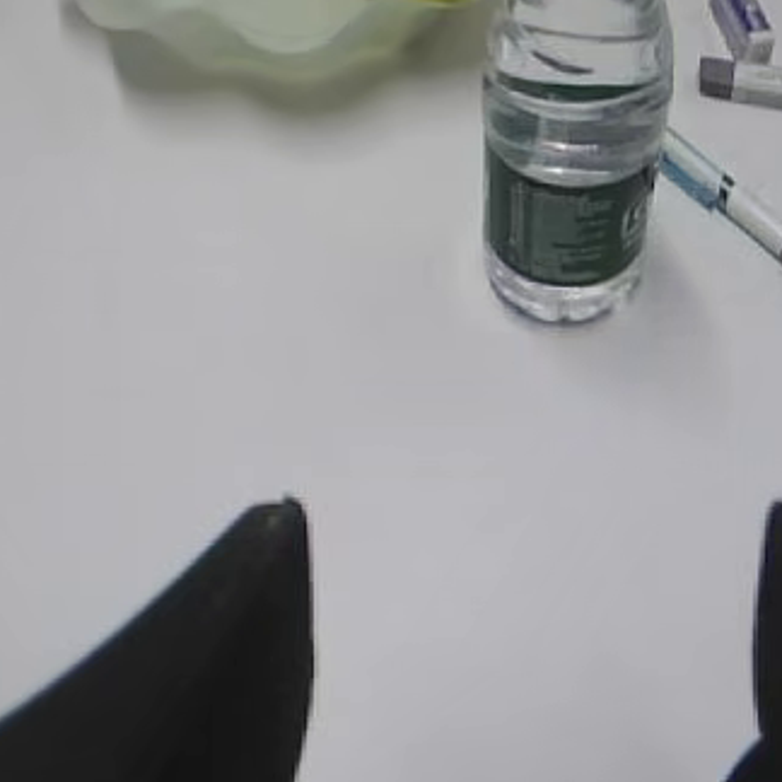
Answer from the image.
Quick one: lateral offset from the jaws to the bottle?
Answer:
Just about 1.5 centimetres to the right.
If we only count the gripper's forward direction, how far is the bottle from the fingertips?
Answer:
About 23.5 centimetres, forward only.
